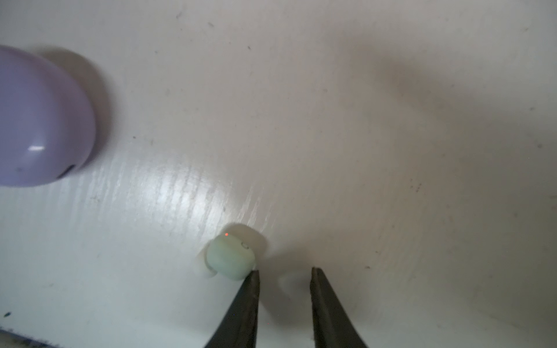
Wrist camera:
Input: gripper close to the lilac charging case at (59, 117): should it move right or left to back off?
Output: right
Input: Someone wants to drag the earbud at (227, 257) to the lilac charging case at (59, 117). Do they drag it right or left in the picture?
Output: left
Input: In this photo, which way must the lilac charging case at (59, 117) travel vertically to reach the earbud at (227, 257): up or down?
Output: down
